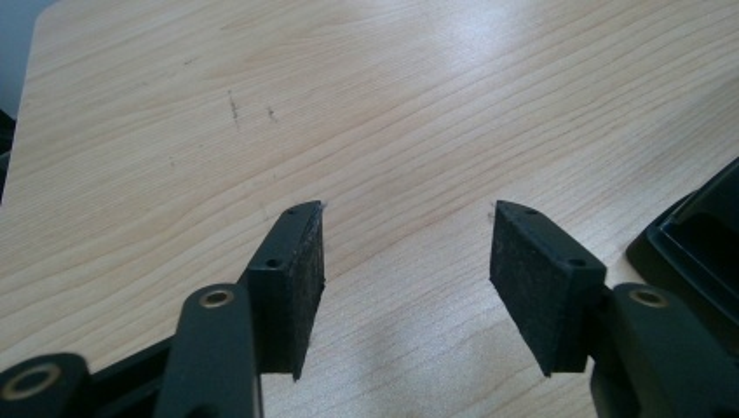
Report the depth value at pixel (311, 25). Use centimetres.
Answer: Around 27.0 cm.
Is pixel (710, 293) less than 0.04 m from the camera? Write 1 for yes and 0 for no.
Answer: 0
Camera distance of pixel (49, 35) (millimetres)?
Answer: Roughly 340 mm from the viewpoint.
